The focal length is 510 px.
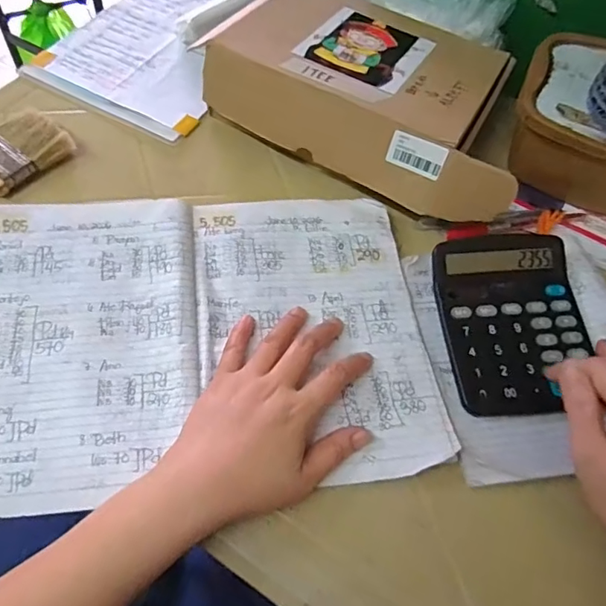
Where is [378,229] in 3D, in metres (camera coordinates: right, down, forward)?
(0.069, -0.070, 0.480)

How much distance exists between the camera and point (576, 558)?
0.362 m

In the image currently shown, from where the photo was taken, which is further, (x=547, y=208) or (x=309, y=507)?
(x=547, y=208)

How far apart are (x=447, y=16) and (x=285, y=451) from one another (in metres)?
0.499

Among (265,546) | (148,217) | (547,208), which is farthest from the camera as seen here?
(547,208)

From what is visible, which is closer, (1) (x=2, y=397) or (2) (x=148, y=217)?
(1) (x=2, y=397)

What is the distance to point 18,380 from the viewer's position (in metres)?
0.386

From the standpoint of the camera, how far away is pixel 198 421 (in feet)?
1.162

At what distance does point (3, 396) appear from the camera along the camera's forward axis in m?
0.381

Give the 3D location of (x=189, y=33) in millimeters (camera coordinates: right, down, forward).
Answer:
(-137, -326, 586)

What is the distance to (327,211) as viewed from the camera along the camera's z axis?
0.481 m

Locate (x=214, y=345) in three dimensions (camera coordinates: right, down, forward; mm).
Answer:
(-73, 33, 413)

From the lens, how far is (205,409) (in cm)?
35.9

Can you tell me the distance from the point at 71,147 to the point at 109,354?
235 millimetres

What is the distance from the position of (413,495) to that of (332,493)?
59 millimetres

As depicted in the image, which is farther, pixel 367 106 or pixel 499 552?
pixel 367 106

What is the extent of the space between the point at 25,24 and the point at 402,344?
4.678 ft

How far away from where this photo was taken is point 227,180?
1.727ft

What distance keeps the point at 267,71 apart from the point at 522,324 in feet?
1.044

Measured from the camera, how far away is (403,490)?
38.4 cm

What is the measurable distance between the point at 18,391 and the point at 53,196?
7.98 inches

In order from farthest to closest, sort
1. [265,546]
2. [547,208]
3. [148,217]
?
[547,208] > [148,217] > [265,546]

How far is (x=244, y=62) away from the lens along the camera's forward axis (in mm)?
469
